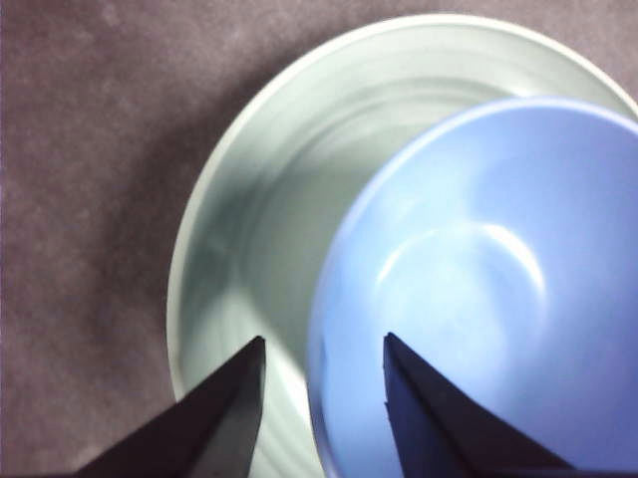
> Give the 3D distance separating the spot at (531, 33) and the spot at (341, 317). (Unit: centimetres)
In the real scene, the spot at (531, 33) and the spot at (341, 317) are separated by 12.1 centimeters, point to point.
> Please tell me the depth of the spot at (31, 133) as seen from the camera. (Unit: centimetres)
The z-distance from the camera to the spot at (31, 133) is 14.8 centimeters.
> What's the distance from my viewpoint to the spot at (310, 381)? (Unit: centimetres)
The distance between the lens and the spot at (310, 381) is 10.3 centimeters.
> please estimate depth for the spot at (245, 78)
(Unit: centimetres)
Relative to the camera, the spot at (245, 78) sits at a depth of 16.5 centimeters.
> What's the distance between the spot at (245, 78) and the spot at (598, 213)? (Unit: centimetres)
The direct distance between the spot at (245, 78) and the spot at (598, 213) works out to 13.1 centimeters.
